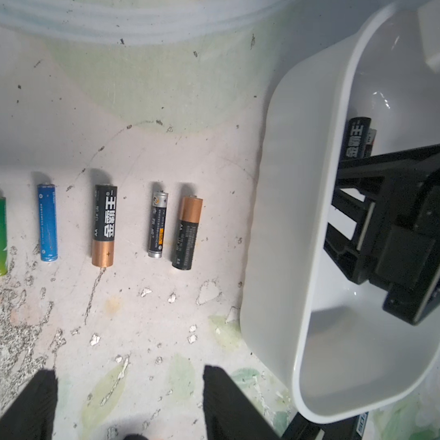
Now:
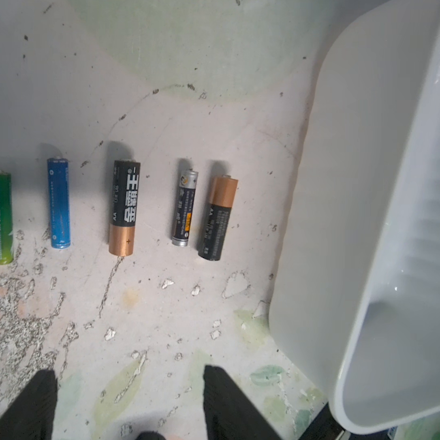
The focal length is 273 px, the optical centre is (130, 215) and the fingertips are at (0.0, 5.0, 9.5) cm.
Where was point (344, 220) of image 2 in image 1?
[290, 231]
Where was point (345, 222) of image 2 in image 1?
[290, 233]
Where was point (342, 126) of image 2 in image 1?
[286, 153]
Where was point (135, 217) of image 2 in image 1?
[114, 233]
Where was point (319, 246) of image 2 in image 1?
[274, 255]
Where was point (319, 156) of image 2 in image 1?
[272, 179]
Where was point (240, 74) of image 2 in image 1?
[201, 111]
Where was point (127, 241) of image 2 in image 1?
[107, 254]
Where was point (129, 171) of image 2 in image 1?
[107, 194]
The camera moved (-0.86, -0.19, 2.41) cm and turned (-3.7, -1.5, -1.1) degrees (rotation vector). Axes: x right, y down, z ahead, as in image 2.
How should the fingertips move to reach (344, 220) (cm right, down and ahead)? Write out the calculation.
Same point in image 1: (290, 231)
Lens distortion: small
Corrected for the turn = (290, 231) rotated by (3.7, 1.5, 1.1) degrees = (299, 217)
Shift in x = 299 - 344 = -45 px
Pixels from centre = 299 - 130 = 169 px
Depth = (focal length · move right - pixels from centre · move ahead) / shift = (273 · (-0.86) - 169 · 2.41) / (-45) = (-234.78 - 407.29) / (-45) = -642.07 / (-45) = 14.3 cm
Right of the camera = (x - centre x) · depth / focal length = (344 - 130) · 14.3 / 273 = 11.2 cm
Down from the camera = (y - centre y) · depth / focal length = (220 - 215) · 14.3 / 273 = 0.3 cm
From the fingertips = (right, down, depth) - fingertips = (11.2, 0.3, 14.3) - (0.0, 5.0, 9.5) = (11.2, -4.7, 4.8) cm
Would closing now pinch that exact spot? no
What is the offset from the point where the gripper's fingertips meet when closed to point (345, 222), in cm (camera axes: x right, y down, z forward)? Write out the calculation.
Same point in image 1: (290, 233)
Lens distortion: small
Corrected for the turn = (290, 233) rotated by (3.7, 1.5, 1.1) degrees = (299, 219)
Shift in x = 299 - 345 = -46 px
Pixels from centre = 299 - 130 = 169 px
Depth = (focal length · move right - pixels from centre · move ahead) / shift = (273 · (-0.86) - 169 · 2.41) / (-46) = (-234.78 - 407.29) / (-46) = -642.07 / (-46) = 14.0 cm
Right of the camera = (x - centre x) · depth / focal length = (345 - 130) · 14.0 / 273 = 11.0 cm
Down from the camera = (y - centre y) · depth / focal length = (222 - 215) · 14.0 / 273 = 0.4 cm
From the fingertips = (right, down, depth) - fingertips = (11.0, 0.4, 14.0) - (0.0, 5.0, 9.5) = (11.0, -4.6, 4.5) cm
Would closing now pinch that exact spot? no
